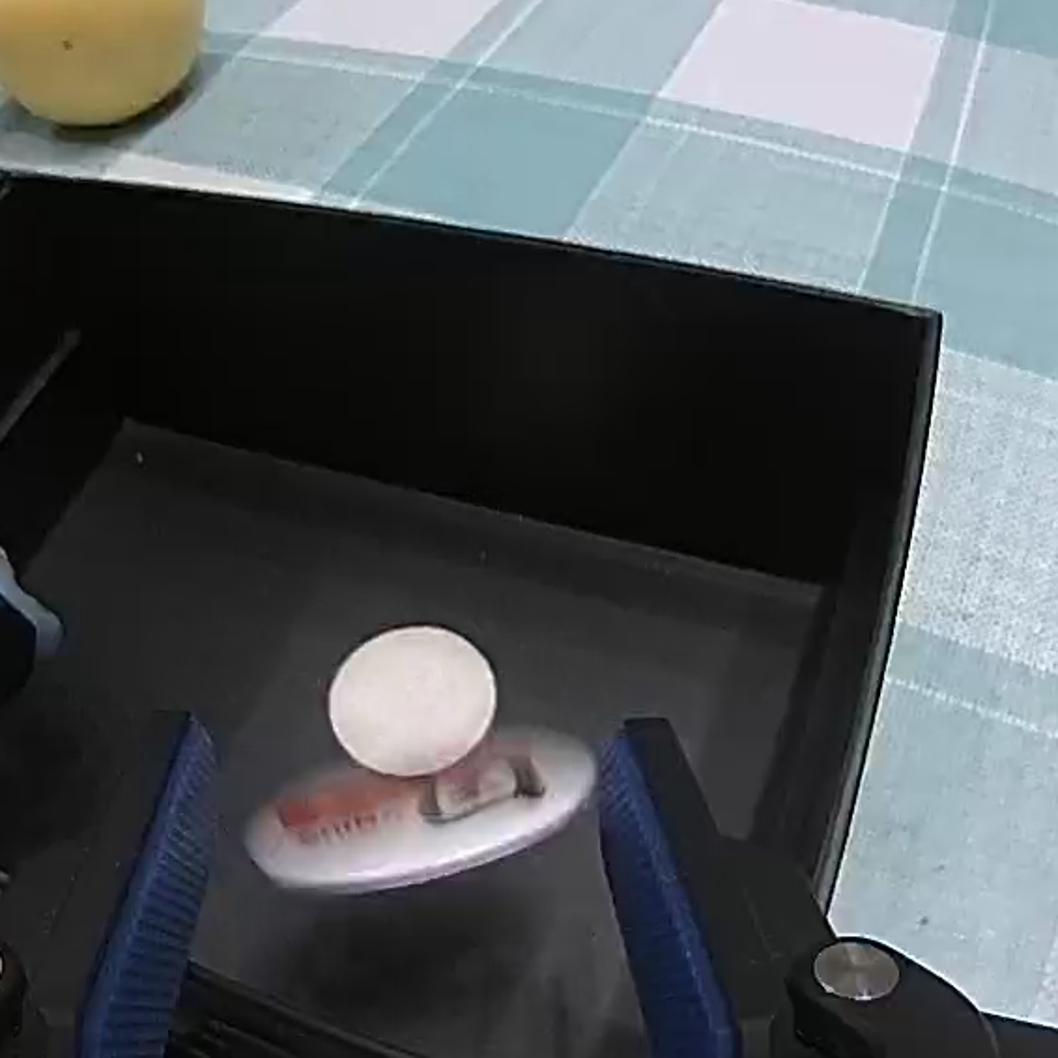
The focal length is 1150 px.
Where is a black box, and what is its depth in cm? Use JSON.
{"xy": [247, 440], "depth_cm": 24.5}
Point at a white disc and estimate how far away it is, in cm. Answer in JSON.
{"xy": [414, 701], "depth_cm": 20.0}
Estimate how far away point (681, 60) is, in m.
0.330
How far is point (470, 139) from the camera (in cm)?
31.7
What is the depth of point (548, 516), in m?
0.221
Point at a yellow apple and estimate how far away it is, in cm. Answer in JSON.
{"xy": [81, 0], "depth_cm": 30.5}
